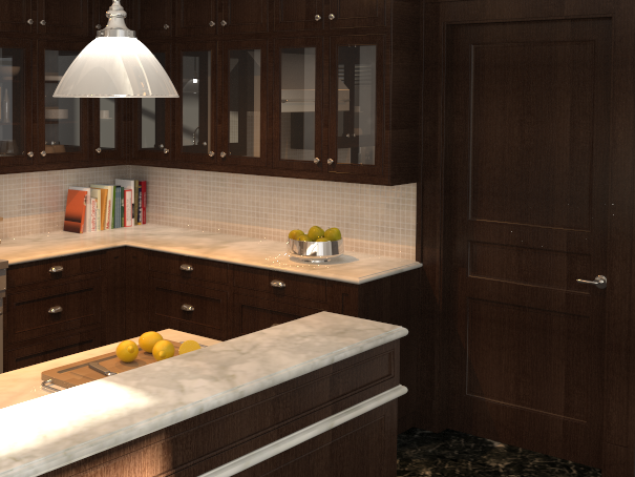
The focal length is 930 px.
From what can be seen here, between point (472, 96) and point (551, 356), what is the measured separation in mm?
1380

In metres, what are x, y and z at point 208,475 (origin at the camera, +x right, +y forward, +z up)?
(-0.26, 2.29, -0.56)

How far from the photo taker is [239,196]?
5849mm

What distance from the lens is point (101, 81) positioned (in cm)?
214

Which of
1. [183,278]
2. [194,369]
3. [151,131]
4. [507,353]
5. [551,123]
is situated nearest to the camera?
[194,369]

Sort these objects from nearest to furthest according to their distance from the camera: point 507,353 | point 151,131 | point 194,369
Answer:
point 194,369 → point 507,353 → point 151,131

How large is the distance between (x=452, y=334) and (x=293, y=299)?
2.99 ft

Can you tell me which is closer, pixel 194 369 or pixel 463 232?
pixel 194 369

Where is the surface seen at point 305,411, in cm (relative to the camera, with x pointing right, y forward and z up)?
(-4, 262, -47)

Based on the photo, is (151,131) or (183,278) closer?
(183,278)

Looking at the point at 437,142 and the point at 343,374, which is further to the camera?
the point at 437,142

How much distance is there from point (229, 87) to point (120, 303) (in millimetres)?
1472

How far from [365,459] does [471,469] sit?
1988 millimetres

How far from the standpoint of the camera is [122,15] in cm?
223

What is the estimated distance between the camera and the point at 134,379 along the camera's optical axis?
7.78 ft

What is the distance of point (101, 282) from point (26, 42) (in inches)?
58.5

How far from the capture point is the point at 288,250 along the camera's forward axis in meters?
5.06

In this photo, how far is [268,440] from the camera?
97.7 inches

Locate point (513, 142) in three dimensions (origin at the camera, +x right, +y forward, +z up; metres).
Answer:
(1.00, 4.85, 0.50)

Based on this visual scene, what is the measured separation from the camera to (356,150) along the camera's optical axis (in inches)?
195

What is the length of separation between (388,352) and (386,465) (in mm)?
352

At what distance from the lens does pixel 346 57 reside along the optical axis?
4.91m

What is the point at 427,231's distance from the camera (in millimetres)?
5095
